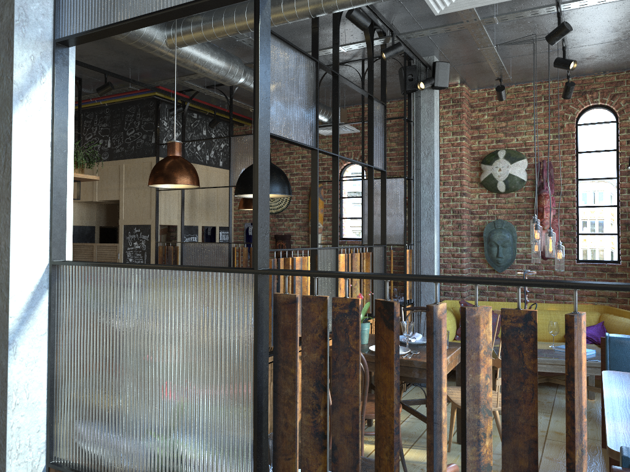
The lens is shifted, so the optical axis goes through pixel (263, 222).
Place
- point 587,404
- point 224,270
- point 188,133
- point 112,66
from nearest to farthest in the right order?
1. point 224,270
2. point 587,404
3. point 112,66
4. point 188,133

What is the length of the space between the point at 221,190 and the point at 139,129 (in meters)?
1.64

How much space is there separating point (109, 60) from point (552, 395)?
5498 mm

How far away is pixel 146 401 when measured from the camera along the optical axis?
4.65 ft

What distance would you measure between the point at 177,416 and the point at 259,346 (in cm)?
32

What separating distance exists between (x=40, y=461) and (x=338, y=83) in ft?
10.3

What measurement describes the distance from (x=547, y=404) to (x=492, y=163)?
9.21 feet

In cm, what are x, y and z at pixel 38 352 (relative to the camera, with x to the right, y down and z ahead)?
(-65, 38, 158)

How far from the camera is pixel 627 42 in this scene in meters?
5.06

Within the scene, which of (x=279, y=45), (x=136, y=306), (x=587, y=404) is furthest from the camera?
(x=587, y=404)

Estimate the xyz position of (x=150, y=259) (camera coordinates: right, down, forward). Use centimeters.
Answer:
(-146, 49, 700)

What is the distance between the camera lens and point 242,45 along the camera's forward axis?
17.0 feet

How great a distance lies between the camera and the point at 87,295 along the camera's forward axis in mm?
1545

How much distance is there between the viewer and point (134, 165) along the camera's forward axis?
7190 mm

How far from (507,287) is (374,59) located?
314 centimetres

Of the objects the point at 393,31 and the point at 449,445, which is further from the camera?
the point at 393,31

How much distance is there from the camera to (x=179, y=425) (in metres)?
1.36

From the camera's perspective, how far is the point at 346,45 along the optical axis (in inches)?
188

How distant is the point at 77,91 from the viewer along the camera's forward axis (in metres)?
6.86

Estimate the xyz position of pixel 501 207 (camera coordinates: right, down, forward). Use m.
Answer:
(2.84, -0.17, 6.48)

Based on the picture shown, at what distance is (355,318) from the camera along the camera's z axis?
1.13 metres

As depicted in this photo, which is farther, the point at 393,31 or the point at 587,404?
the point at 587,404

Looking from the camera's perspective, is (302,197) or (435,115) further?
(302,197)
